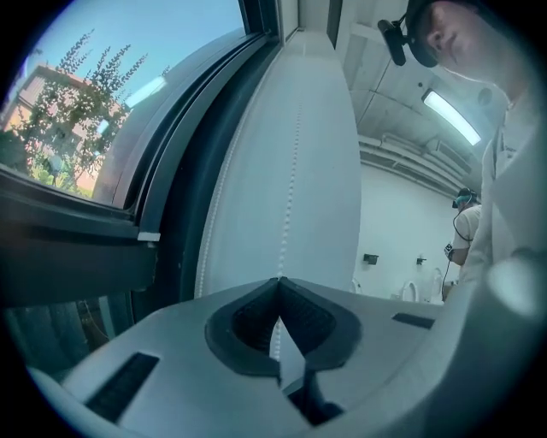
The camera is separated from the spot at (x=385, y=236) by 60.8 inches.
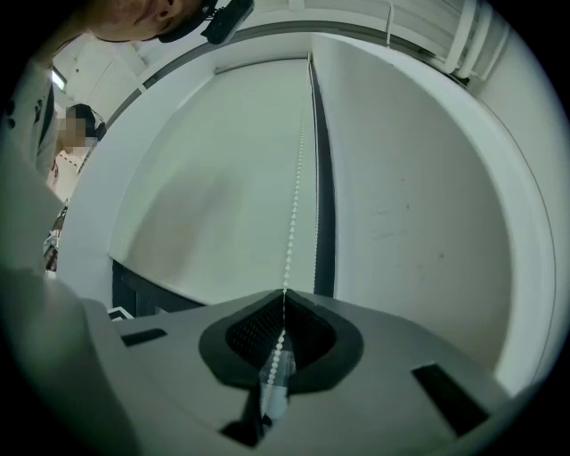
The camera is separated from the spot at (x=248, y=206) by 10.3 inches.
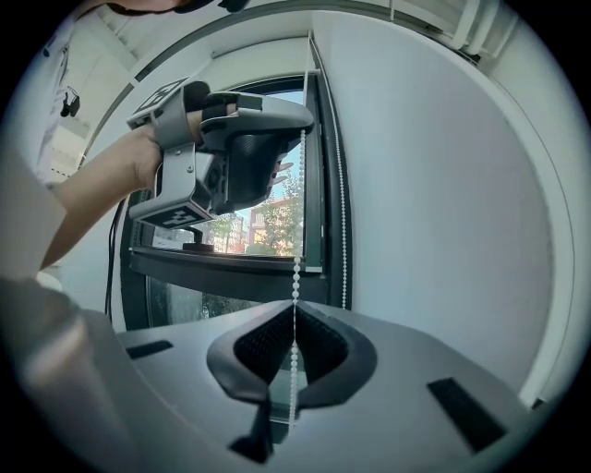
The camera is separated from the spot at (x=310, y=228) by 10.9 inches.
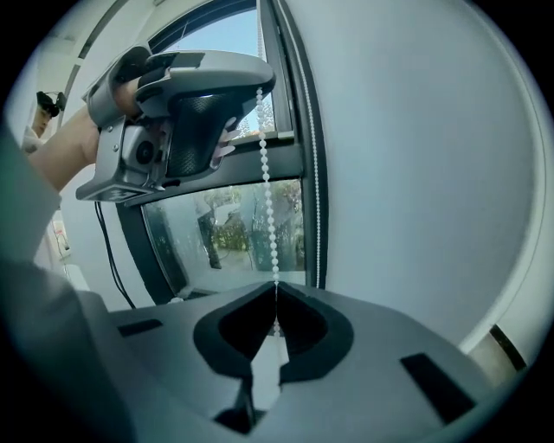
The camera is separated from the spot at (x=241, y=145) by 9.9 inches.
